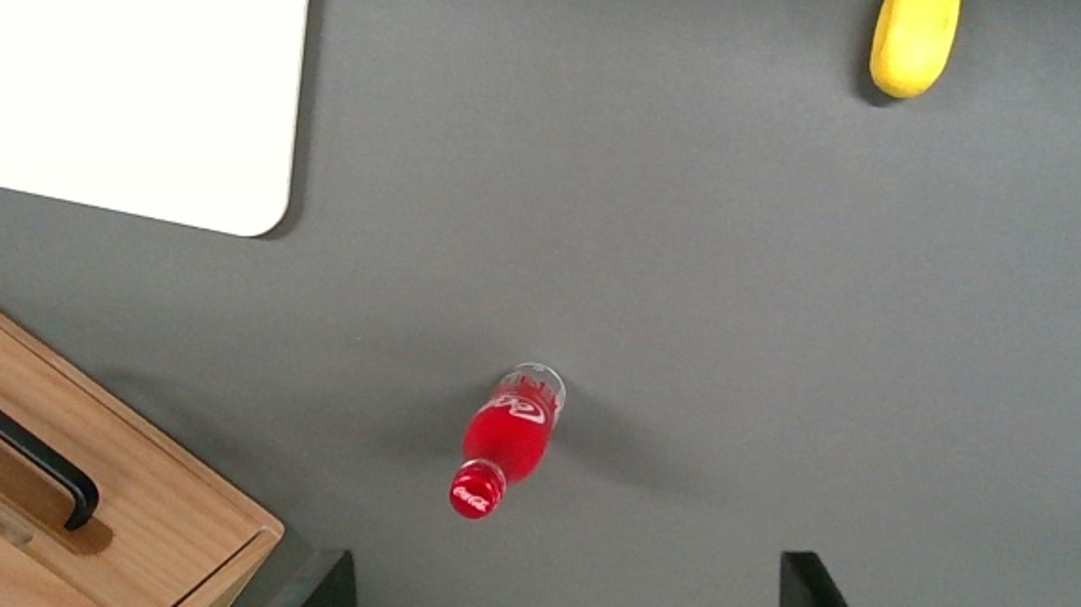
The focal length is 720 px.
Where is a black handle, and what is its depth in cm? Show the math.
Pixel: (53, 467)
Edge pixels: (17, 422), (89, 518)
Span in pixels = sqrt((89 - 17)**2 + (518 - 422)**2) = 120 px
Actual span ~ 8.2 cm
Distance from the camera = focal length * actual span / span in pixels = 720 * 8.2 / 120 = 49.2 cm
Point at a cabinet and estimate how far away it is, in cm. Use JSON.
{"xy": [128, 516], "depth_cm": 52.5}
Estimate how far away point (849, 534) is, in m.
0.599
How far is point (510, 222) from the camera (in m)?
0.561
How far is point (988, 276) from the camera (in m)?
0.549
